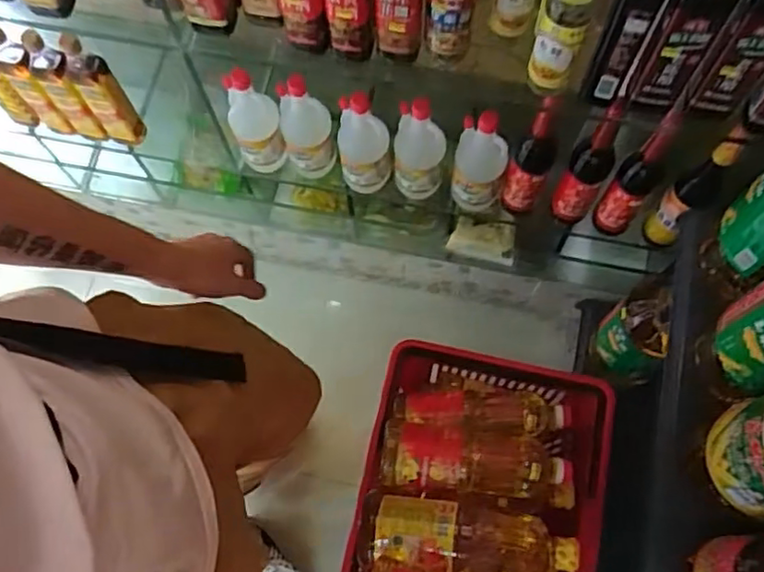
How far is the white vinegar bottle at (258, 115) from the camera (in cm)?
114.4
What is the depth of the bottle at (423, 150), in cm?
110.3
